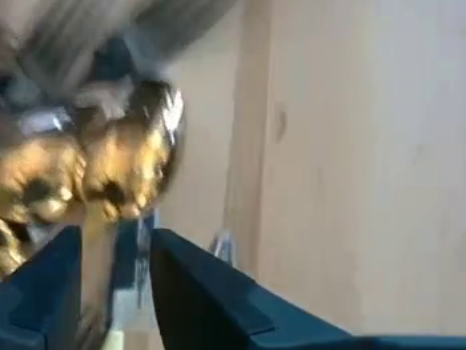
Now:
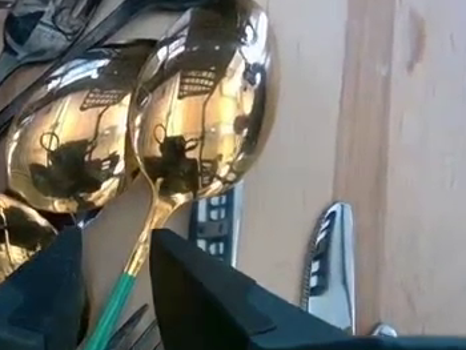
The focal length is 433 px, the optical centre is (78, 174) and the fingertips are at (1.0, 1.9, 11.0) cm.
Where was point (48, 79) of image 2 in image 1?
[21, 124]
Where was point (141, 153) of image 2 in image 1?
[83, 182]
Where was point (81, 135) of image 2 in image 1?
[41, 166]
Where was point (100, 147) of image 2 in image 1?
[54, 176]
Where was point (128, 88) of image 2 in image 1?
[77, 135]
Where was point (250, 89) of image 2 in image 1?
[168, 147]
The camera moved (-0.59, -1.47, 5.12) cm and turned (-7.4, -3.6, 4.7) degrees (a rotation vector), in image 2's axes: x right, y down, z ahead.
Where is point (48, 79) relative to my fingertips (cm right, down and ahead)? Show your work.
In image 1: (21, 124)
Lens distortion: small
Without the rotation = (21, 124) rotated by (7.4, 3.6, -4.7) degrees = (41, 71)
Shift in y = 71 − 79 = -8 px, too small to triangulate
Depth ≈ 14.0 cm
Right of the camera = (x − centre x) × depth / focal length = (48 − 78) × 14.0 / 433 = -1.0 cm
Down from the camera = (y − centre y) × depth / focal length = (79 − 174) × 14.0 / 433 = -3.1 cm
From the fingertips = (right, down, depth) − fingertips = (-1.0, -3.1, 14.0) − (1.0, 1.9, 11.0) = (-2.0, -5.0, 3.0) cm
Would closing now pinch that exact spot? no
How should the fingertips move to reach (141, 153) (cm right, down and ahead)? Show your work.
In image 1: (83, 182)
Lens distortion: small
Without the rotation = (83, 182) rotated by (7.4, 3.6, -4.7) degrees = (109, 124)
Shift in x = 109 − 141 = -32 px
Pixels from centre = 109 − 78 = 31 px
Depth = (focal length × move right − pixels from centre × move ahead) / shift = (433 × (-0.59) − 31 × 5.12) / (-32) = (-255.47 − 158.72) / (-32) = -414.19 / (-32) = 12.9 cm
Right of the camera = (x − centre x) × depth / focal length = (141 − 78) × 12.9 / 433 = 1.9 cm
Down from the camera = (y − centre y) × depth / focal length = (153 − 174) × 12.9 / 433 = -0.6 cm
From the fingertips = (right, down, depth) − fingertips = (1.9, -0.6, 12.9) − (1.0, 1.9, 11.0) = (0.9, -2.5, 1.9) cm
Would closing now pinch that exact spot? no
